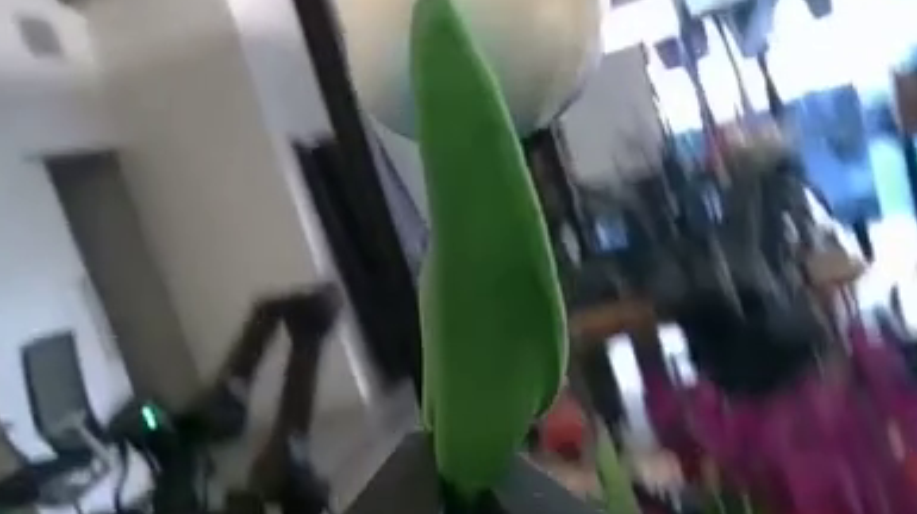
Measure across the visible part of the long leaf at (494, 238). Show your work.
Real size ~ 1.3 cm
Endpoints: (428, 241), (547, 237)
Apparent size = sqrt((547 - 428)**2 + (241 - 237)**2) = 119 px
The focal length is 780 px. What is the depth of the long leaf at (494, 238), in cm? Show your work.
Depth = focal length * real size / apparent size = 780 * 1.3 / 119 = 8.5 cm
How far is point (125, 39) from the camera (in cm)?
472.2
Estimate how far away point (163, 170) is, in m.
4.83
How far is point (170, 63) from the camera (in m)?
4.65
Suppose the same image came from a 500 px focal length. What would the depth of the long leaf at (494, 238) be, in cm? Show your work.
Depth = focal length * real size / apparent size = 500 * 1.3 / 119 = 5.5 cm
